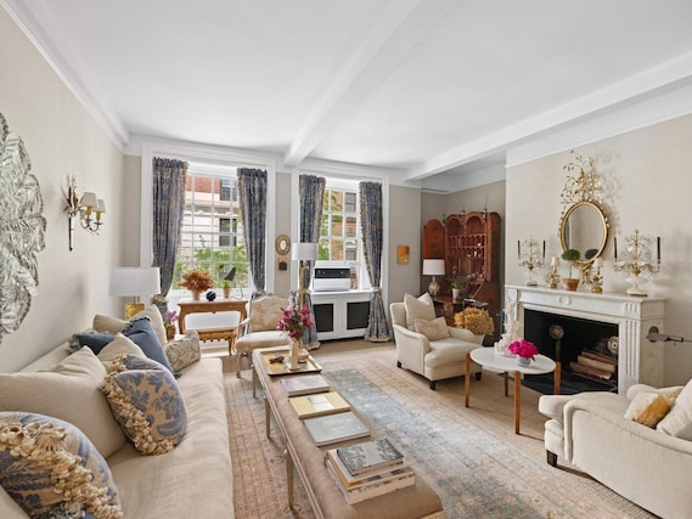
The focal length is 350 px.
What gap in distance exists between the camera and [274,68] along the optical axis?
9.57 ft

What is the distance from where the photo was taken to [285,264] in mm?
5466

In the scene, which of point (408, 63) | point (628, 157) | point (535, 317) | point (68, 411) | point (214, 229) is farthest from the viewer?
point (214, 229)

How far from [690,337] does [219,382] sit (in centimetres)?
395

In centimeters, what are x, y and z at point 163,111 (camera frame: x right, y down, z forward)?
(-197, -161, 386)

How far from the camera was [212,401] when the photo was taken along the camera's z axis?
7.63 ft

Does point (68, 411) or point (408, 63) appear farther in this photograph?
point (408, 63)

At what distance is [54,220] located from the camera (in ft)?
8.45

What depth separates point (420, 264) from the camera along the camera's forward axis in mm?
6485

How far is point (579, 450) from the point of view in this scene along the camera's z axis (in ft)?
6.90

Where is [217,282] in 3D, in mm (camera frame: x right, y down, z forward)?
(-1929, 347, 5317)

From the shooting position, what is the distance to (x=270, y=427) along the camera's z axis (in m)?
2.83

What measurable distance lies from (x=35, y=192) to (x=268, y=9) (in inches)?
72.5

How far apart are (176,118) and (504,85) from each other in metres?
3.49

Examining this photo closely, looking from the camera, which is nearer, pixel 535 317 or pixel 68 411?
pixel 68 411

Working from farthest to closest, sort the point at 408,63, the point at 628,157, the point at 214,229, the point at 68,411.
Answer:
the point at 214,229, the point at 628,157, the point at 408,63, the point at 68,411

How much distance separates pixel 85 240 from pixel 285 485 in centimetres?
276

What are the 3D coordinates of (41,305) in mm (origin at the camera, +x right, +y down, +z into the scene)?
(-1986, 302, 2362)

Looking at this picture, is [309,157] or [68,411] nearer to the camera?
[68,411]

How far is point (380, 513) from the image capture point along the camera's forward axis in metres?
1.28

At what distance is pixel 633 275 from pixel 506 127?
213 centimetres

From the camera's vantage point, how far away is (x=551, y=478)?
2177 millimetres

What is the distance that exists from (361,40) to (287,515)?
3089mm
